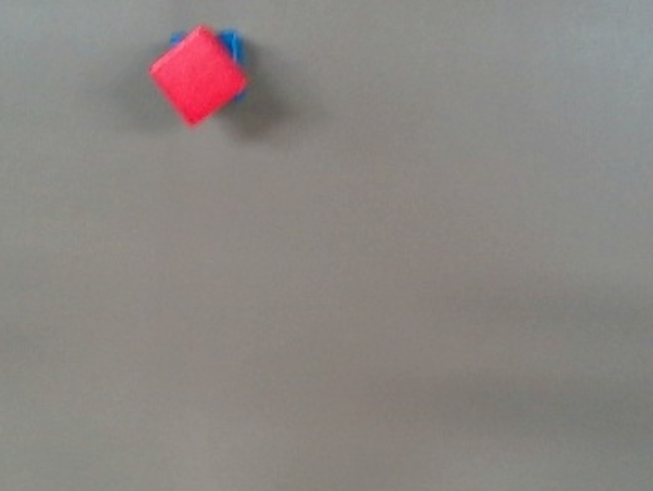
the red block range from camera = 482 millimetres
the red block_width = 51 millimetres
